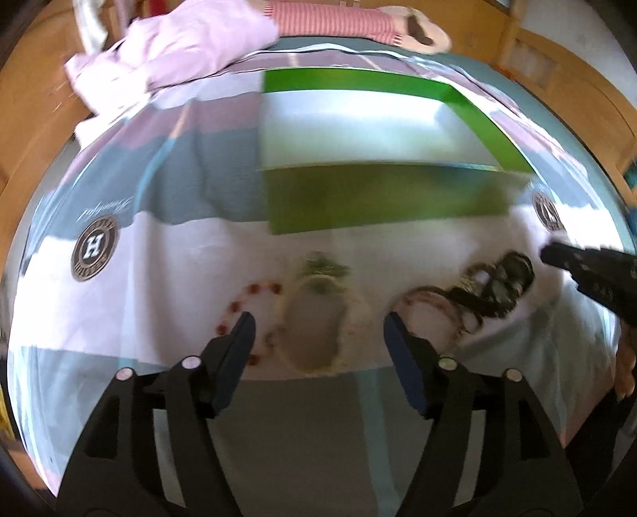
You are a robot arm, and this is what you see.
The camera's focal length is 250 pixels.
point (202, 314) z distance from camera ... 16.0 cm.
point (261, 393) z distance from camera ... 13.8 cm.
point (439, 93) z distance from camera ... 27.8 cm.
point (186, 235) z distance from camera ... 19.2 cm.
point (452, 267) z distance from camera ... 19.3 cm.
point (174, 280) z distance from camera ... 17.1 cm.
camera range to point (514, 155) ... 19.5 cm.
